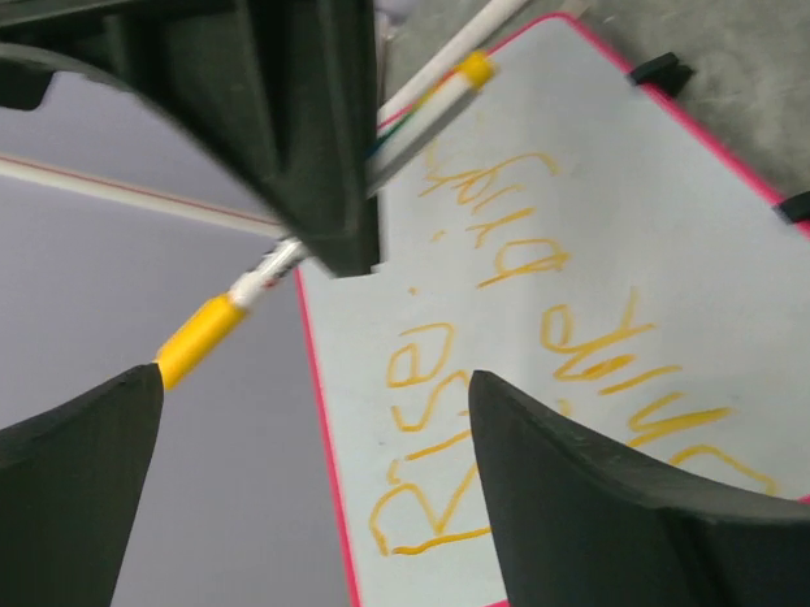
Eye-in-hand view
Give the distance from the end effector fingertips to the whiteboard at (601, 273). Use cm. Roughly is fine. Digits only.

25

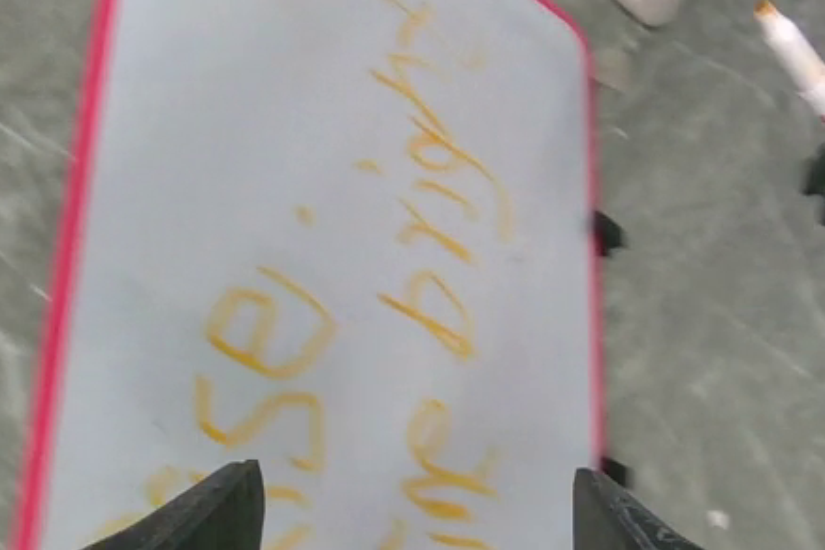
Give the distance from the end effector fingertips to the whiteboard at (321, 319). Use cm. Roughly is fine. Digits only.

21

